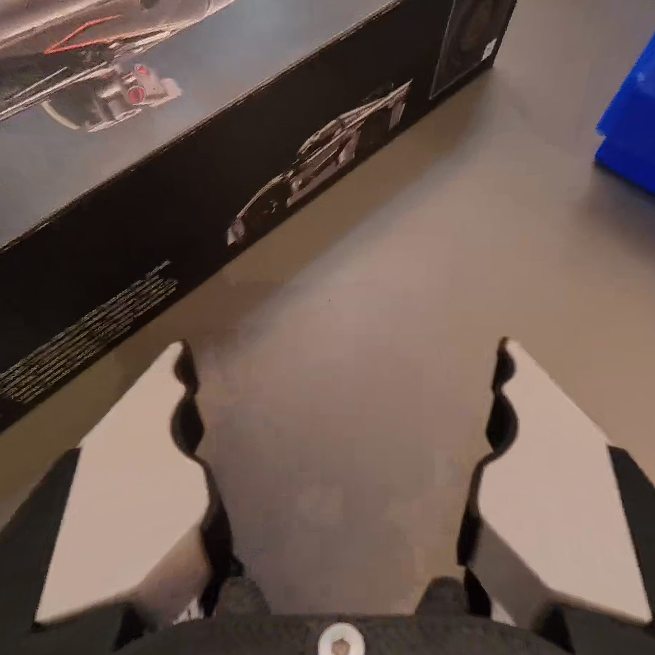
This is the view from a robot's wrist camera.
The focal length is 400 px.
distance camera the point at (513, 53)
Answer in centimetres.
Approximately 25.7 centimetres

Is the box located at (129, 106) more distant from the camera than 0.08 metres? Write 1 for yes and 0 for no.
1

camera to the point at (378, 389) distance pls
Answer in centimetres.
Approximately 17.0 centimetres

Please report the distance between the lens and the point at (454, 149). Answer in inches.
Approximately 8.9 inches

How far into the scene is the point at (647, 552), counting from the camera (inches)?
Approximately 2.3 inches

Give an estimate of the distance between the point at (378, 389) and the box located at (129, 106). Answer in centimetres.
Approximately 13.2 centimetres

